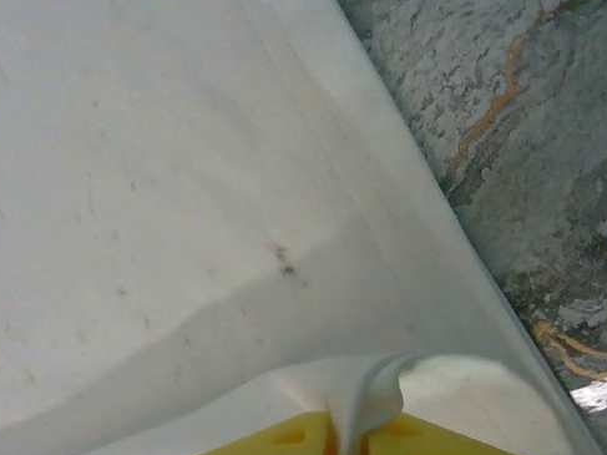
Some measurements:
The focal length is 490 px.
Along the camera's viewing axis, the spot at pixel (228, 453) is 7.4 cm out.
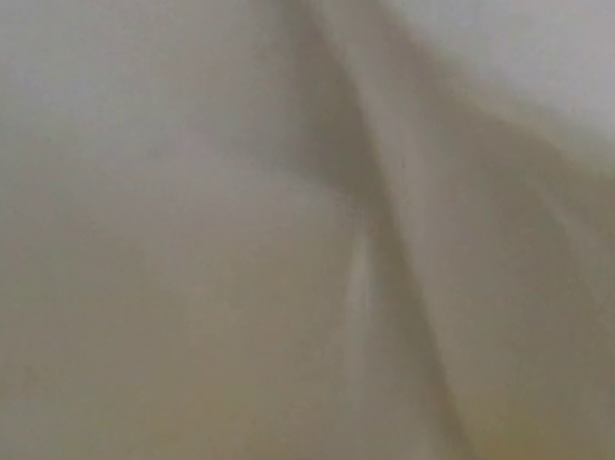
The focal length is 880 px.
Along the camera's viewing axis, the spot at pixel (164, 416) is 9.3 cm out.
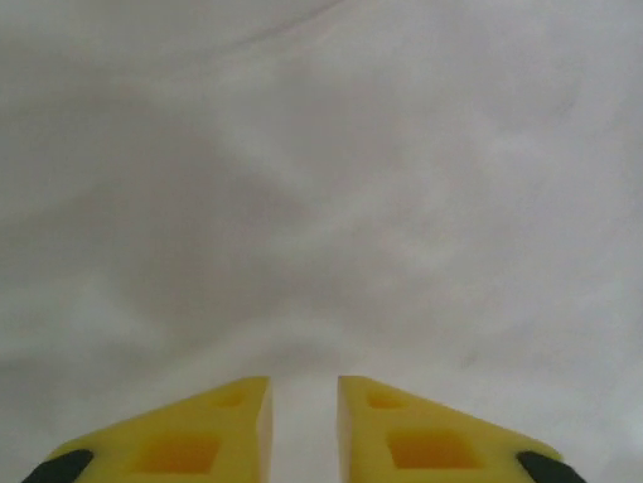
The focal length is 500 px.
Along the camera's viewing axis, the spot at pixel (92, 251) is 9.8 cm out.
